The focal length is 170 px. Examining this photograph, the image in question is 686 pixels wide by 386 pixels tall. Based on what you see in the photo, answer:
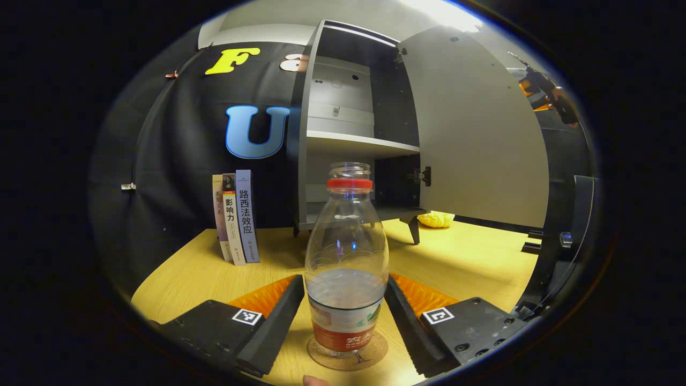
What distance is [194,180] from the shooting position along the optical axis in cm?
54.3

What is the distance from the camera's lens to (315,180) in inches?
24.19

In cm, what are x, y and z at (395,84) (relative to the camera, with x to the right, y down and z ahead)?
(21.6, -50.0, 53.1)

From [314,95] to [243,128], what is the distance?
14.00 inches

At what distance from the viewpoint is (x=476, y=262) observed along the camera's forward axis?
1.108 feet

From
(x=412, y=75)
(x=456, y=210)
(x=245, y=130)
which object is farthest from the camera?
(x=245, y=130)

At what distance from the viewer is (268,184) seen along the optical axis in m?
0.709

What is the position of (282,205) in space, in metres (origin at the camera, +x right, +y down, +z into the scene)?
(-0.272, 0.056, 0.745)

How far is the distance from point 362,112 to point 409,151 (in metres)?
0.367

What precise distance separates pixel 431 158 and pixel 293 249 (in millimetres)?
518

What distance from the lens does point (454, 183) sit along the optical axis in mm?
367

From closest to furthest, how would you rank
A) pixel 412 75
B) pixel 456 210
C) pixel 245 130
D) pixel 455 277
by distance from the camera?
pixel 455 277 → pixel 456 210 → pixel 412 75 → pixel 245 130

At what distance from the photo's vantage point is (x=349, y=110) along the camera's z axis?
65.1 cm

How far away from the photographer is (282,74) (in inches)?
26.47

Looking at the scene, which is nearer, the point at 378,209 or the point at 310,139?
the point at 310,139

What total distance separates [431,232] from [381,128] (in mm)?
533

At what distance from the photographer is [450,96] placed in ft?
1.064

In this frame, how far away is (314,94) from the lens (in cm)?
59.0

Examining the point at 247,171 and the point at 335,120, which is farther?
the point at 335,120

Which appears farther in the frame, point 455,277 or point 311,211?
point 311,211

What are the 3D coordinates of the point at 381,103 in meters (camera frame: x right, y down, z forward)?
(0.172, -0.450, 0.637)

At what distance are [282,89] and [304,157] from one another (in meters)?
0.688

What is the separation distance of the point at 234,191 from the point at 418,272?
0.475 metres
